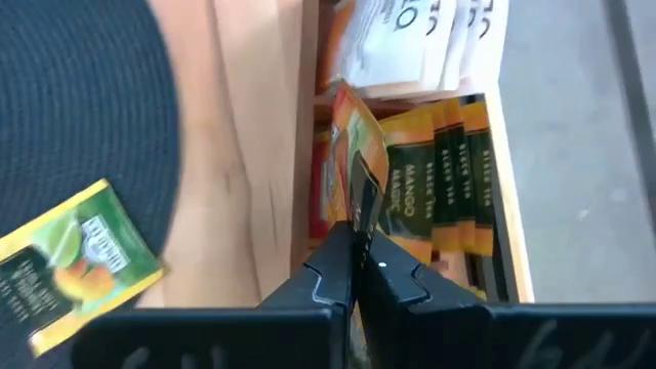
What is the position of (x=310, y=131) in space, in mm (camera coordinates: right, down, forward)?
(-10, -32, 207)

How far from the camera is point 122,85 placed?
197mm

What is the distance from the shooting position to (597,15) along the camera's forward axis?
1165 millimetres

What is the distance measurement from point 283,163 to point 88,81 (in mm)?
125

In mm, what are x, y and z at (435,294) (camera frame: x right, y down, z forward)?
(20, 21, 62)

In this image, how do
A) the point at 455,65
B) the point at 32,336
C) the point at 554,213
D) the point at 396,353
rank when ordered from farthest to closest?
1. the point at 554,213
2. the point at 32,336
3. the point at 455,65
4. the point at 396,353

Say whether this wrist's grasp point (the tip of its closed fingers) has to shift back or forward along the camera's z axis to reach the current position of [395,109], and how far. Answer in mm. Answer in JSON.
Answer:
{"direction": "forward", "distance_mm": 46}

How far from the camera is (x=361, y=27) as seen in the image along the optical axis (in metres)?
0.161

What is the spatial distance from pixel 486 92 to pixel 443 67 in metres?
0.022

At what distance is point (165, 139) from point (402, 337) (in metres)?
0.182

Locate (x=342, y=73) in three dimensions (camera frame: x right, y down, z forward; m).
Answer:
(0.008, -0.055, 0.167)

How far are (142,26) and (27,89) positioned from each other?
7.4cm

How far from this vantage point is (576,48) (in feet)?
3.769

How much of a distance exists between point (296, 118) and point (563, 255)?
1.229 meters

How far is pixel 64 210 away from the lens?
0.605 feet

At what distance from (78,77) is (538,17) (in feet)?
4.551

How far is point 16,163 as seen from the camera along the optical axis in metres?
0.187

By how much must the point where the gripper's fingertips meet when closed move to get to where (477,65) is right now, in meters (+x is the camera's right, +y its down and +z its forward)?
(0.051, -0.066, 0.025)

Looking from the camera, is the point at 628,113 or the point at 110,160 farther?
the point at 628,113

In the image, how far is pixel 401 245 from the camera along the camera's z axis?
14.5 cm

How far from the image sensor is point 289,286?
0.065 meters

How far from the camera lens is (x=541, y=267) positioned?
42.52 inches

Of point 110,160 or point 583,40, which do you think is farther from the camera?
point 583,40

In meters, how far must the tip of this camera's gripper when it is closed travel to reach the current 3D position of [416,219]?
0.046

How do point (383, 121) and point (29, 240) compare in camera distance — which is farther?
point (29, 240)

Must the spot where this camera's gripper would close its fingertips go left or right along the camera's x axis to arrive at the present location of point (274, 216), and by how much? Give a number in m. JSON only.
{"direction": "left", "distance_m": 0.042}

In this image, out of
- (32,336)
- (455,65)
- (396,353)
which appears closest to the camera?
(396,353)
